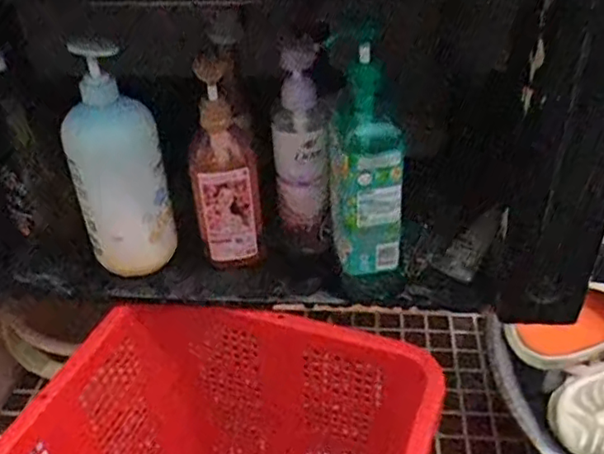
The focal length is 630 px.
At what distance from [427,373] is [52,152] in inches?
18.34

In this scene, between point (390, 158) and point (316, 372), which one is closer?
point (390, 158)

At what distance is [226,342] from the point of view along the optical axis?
2.445ft

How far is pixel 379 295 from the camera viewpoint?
690 mm

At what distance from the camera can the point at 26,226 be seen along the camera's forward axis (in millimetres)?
722

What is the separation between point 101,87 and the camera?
620 millimetres

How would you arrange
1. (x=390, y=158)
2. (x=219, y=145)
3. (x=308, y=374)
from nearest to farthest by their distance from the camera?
(x=390, y=158) → (x=219, y=145) → (x=308, y=374)

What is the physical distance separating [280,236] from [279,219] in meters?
0.024

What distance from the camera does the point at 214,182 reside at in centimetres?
65.4

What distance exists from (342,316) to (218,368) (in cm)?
19.4

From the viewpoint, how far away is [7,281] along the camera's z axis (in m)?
0.728

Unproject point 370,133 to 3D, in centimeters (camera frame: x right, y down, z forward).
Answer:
(6.2, -8.5, 57.7)

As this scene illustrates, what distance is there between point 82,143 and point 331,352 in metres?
0.338

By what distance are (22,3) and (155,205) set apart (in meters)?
0.237

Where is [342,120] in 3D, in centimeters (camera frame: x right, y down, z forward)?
(3.8, -9.8, 58.5)

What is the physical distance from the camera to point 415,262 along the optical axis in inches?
27.02

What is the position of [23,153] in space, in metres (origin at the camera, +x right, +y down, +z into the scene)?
(-0.306, -0.080, 0.697)

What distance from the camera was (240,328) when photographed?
0.721 metres

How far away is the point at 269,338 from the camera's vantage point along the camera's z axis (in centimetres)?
71.2

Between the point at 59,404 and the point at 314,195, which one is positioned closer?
the point at 314,195

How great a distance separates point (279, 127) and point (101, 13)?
204 millimetres

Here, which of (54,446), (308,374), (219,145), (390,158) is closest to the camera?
(390,158)
